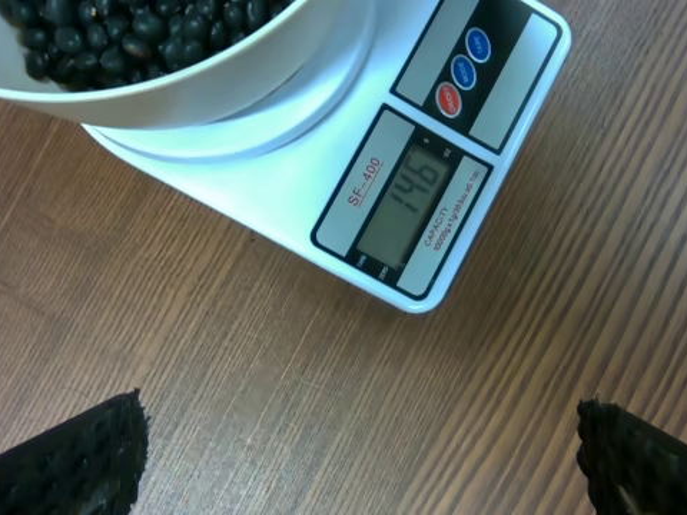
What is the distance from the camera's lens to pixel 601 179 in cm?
21.4

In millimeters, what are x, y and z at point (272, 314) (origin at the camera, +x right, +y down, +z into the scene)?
(-32, 26, 218)

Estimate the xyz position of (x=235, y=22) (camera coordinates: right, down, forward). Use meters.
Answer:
(-0.039, -0.085, 0.170)

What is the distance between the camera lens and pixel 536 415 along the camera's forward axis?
0.678ft

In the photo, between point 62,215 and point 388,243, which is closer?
point 388,243

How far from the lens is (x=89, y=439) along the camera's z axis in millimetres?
80

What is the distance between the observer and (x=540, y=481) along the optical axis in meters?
0.204

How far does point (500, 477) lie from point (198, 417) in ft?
0.460

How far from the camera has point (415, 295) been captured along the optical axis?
197 mm

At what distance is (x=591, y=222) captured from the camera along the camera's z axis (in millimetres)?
213

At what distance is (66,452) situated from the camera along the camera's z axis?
74 millimetres

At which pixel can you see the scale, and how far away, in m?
[487,106], 0.202 m

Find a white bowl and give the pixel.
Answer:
(242, 99)

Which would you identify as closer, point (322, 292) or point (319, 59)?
point (319, 59)

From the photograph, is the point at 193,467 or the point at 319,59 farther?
the point at 193,467

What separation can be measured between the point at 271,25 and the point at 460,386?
0.544 feet

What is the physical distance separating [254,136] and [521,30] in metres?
0.128

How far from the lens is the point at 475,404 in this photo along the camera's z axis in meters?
0.209

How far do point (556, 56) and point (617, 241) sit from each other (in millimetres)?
90
